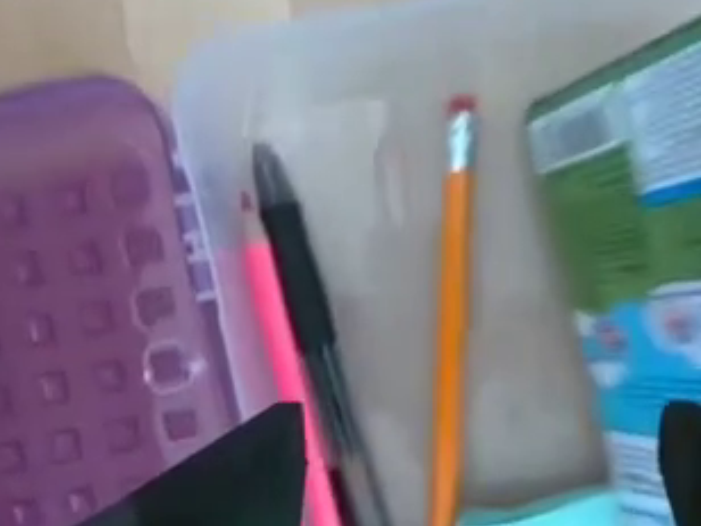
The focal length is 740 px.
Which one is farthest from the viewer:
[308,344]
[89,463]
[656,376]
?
[89,463]

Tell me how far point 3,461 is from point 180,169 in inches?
3.76

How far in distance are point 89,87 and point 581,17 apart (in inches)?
5.23

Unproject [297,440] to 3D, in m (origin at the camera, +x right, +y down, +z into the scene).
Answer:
(-0.007, 0.024, 0.099)

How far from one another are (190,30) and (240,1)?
0.016 meters

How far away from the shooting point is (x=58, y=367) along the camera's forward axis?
209mm

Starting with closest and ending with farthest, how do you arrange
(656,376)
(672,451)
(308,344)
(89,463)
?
1. (672,451)
2. (656,376)
3. (308,344)
4. (89,463)

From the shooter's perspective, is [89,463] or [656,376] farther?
[89,463]

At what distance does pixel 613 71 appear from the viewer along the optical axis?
148mm

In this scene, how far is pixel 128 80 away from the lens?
20.8 centimetres

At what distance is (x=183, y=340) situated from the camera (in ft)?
0.678

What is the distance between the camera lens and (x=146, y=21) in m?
0.207

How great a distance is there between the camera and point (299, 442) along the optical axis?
0.100 m

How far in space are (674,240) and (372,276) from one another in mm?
82

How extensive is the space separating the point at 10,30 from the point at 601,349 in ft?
0.582

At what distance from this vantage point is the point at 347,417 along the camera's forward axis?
188mm

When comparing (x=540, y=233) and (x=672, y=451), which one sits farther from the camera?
(x=540, y=233)

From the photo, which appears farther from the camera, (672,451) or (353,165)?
(353,165)

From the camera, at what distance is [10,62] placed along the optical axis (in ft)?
0.699

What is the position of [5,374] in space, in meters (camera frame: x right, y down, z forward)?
(-0.094, 0.031, 0.211)

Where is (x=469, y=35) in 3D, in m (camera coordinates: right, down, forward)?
(0.032, -0.059, 0.195)

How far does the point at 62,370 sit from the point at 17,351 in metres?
0.014

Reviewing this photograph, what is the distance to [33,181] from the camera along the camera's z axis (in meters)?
0.211
